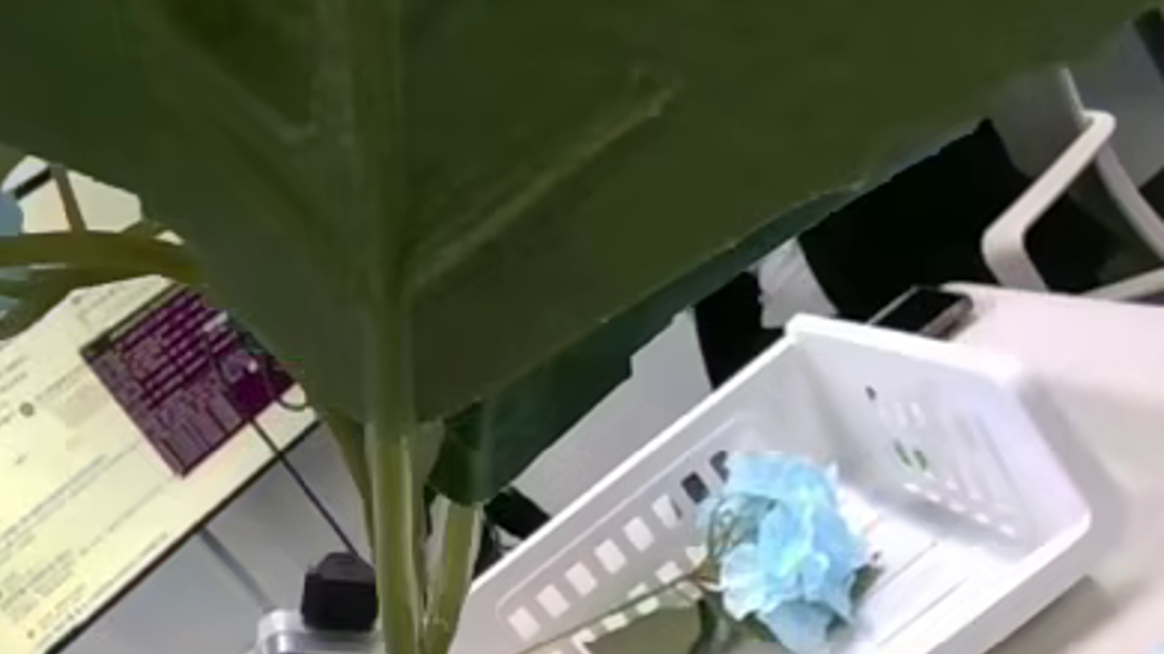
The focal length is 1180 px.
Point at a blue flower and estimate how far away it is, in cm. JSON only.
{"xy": [783, 547], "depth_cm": 66.7}
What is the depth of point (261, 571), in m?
2.374
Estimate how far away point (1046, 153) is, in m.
1.228
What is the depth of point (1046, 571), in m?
0.570
